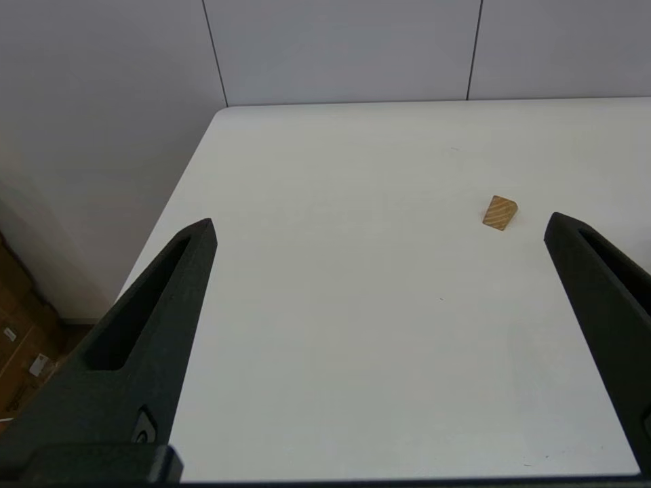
So how far is the spot at pixel <493, 289> from the spot at pixel <295, 381>?
A) 203mm
B) 131mm
A)

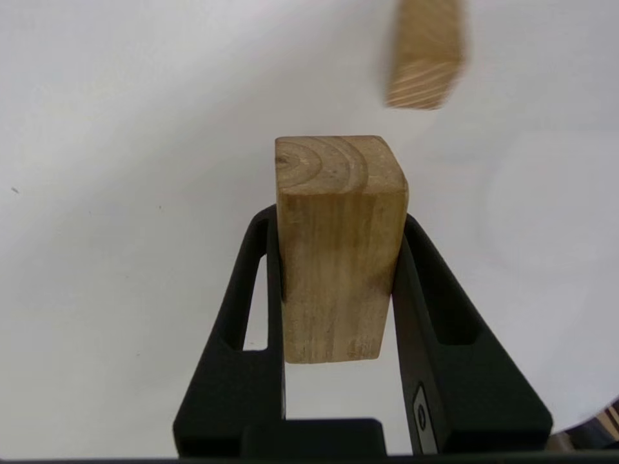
So how far is the spot at pixel <178, 298> from the light-wood arched block seen at <338, 238>?
A) 172mm
B) 316mm
A)

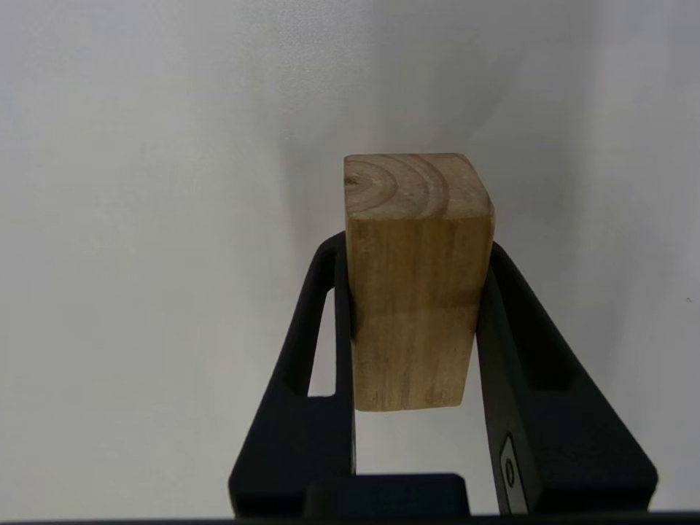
So how far is the thick light-wood block seen at <415, 292> from the spot at pixel <407, 122>?
A) 33mm
B) 61mm
B)

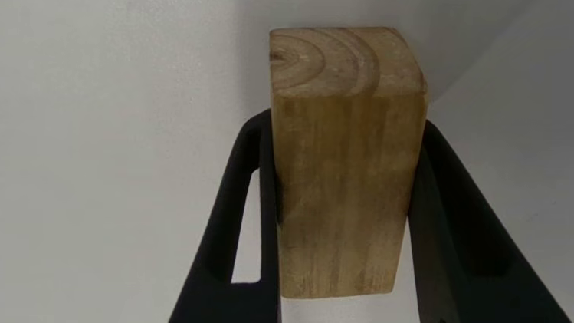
So how far is the arched block seen at <346, 173> from the spot at pixel <47, 189>?
A) 74mm
B) 116mm
B)

